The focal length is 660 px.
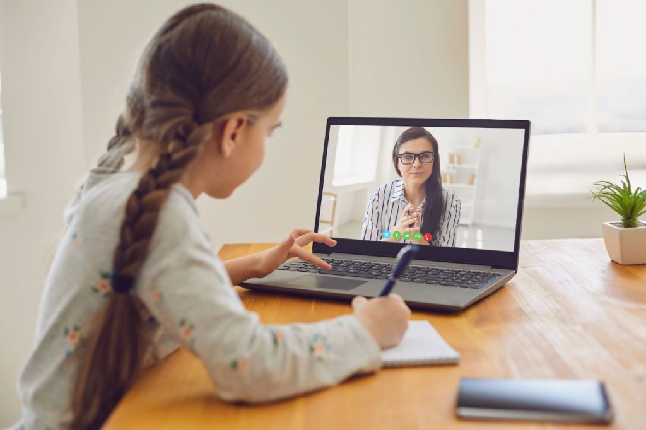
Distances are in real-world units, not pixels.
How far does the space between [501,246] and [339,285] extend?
0.31 meters

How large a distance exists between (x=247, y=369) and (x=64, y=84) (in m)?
1.81

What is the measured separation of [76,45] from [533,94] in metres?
1.68

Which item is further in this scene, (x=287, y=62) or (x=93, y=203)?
(x=287, y=62)

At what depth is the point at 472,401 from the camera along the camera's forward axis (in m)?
0.59

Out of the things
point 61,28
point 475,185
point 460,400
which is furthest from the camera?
point 61,28

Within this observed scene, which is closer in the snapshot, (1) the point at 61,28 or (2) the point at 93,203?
(2) the point at 93,203

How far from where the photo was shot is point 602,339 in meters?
0.78

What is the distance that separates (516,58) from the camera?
254 cm

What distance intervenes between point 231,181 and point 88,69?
1.53 meters

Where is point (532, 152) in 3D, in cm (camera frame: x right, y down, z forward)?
(82, -24, 260)

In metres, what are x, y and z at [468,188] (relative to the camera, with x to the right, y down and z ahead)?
(0.26, -0.05, 1.17)

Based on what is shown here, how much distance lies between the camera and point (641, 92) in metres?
2.56

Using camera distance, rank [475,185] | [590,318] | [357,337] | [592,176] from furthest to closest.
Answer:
[592,176]
[475,185]
[590,318]
[357,337]

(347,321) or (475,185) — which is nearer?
(347,321)

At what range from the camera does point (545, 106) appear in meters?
2.59

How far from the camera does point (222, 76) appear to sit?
0.73m

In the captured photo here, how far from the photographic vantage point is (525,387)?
610 millimetres

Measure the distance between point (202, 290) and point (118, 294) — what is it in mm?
92

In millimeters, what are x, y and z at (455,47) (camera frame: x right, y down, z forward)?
(491, -622, 2459)

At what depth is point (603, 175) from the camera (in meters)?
2.56

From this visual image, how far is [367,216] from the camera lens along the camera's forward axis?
1240mm

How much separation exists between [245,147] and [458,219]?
0.49 m
